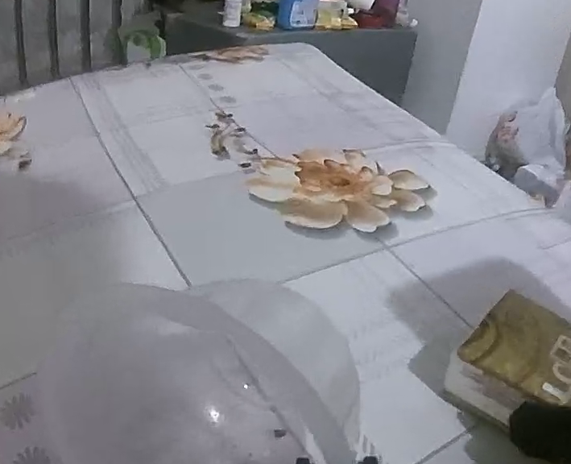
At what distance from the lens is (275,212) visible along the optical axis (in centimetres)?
25.7

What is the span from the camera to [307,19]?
3.344 ft

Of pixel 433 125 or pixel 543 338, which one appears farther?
pixel 433 125

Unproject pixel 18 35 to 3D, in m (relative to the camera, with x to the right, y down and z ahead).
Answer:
(-1.158, -0.939, 1.839)

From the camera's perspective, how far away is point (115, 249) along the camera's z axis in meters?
0.223

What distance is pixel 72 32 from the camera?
198.2cm

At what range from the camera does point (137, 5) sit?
2.053 metres

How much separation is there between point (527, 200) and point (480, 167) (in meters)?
0.047

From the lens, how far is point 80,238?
0.748 feet

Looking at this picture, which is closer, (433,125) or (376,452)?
(376,452)

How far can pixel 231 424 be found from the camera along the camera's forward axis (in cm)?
13.5

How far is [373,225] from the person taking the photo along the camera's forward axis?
25.5 centimetres

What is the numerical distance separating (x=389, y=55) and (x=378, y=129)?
0.922 meters

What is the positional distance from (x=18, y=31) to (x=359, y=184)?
7.092 ft

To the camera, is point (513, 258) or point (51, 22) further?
point (51, 22)

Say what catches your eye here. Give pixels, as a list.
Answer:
- clear plastic bowl (182, 412)

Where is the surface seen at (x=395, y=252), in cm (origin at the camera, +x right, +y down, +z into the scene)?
(5.3, 0.9, 23.8)

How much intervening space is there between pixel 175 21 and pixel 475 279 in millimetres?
1094
